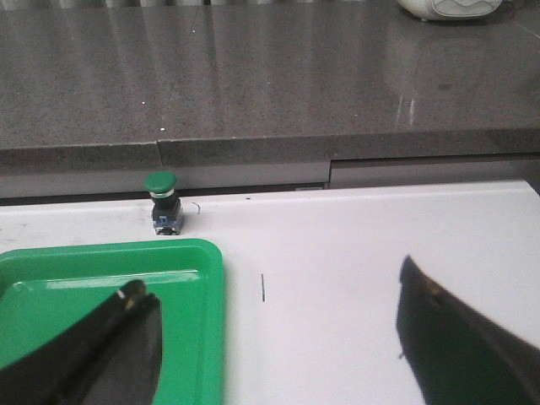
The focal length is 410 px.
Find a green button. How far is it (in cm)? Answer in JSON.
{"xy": [160, 181], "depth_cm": 49.2}
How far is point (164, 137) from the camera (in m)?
0.534
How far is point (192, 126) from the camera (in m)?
0.557
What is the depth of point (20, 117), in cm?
58.2
